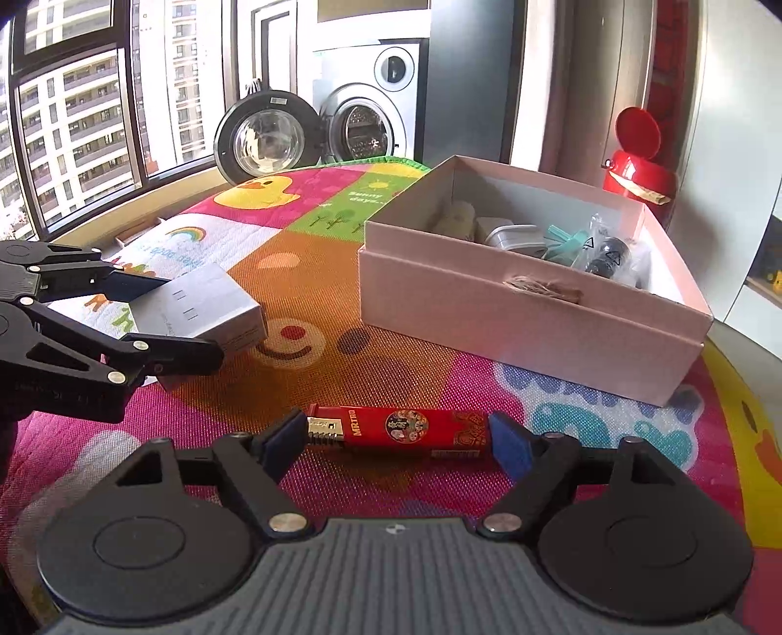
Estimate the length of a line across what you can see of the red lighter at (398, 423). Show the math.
Physical size ≈ 1.6 cm
Edge pixels: (397, 450), (399, 409)
Size in pixels = √((399 − 397)² + (450 − 409)²) = 41 px
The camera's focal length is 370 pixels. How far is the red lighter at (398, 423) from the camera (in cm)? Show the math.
Distance from the camera = focal length × physical size ÷ size in pixels = 370 × 1.6 ÷ 41 = 14.4 cm
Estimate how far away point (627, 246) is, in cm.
23.9
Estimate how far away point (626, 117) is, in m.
0.897
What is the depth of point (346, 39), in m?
1.164
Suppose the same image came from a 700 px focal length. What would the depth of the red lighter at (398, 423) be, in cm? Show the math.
Distance from the camera = focal length × physical size ÷ size in pixels = 700 × 1.6 ÷ 41 = 27.3 cm
